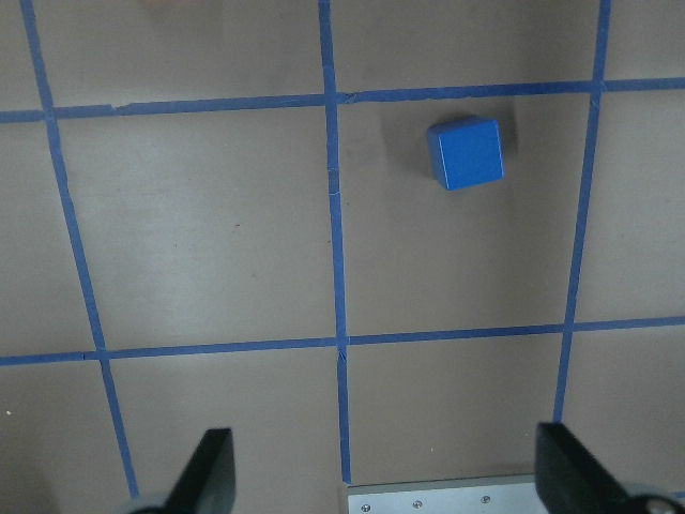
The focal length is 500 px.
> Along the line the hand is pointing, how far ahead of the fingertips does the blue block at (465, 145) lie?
26 cm.
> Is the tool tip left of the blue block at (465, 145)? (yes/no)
Yes.
